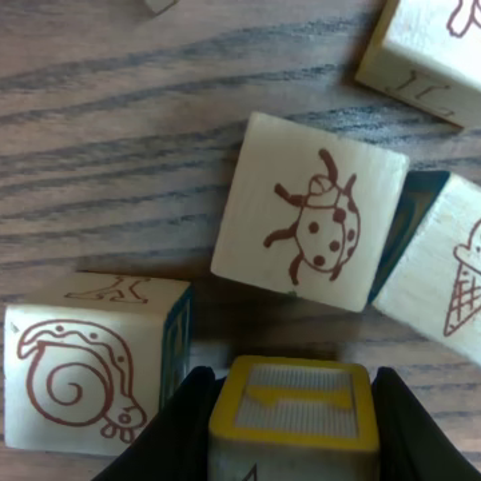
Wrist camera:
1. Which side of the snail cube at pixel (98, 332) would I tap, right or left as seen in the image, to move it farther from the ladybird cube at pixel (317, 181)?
right
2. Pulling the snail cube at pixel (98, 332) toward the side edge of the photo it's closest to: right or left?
left
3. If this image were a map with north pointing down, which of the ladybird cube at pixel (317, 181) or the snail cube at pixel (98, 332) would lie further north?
the snail cube
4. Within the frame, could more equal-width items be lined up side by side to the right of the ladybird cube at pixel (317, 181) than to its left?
no
